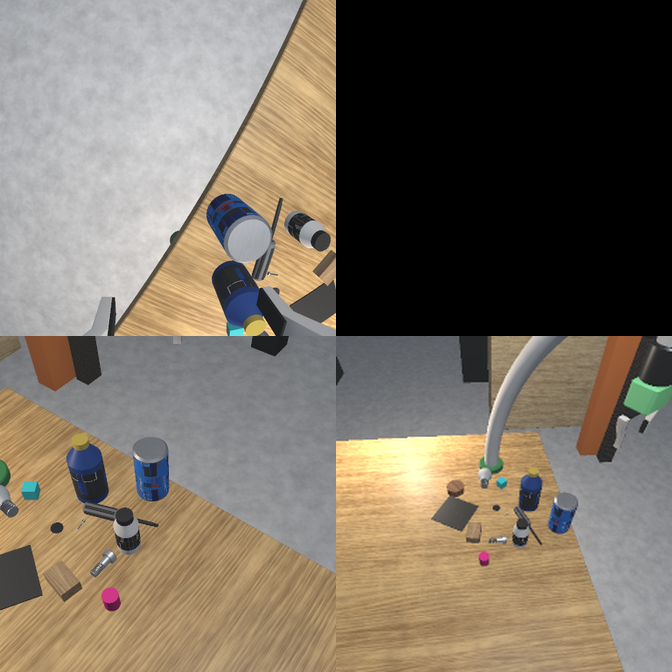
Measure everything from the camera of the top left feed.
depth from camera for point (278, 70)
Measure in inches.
Around 17.1 in.
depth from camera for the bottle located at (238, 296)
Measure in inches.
Around 14.7 in.
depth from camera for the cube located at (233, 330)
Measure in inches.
Around 18.6 in.
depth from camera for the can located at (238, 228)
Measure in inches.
Around 13.3 in.
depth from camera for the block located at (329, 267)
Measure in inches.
Around 18.5 in.
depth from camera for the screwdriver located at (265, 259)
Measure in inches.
Around 18.0 in.
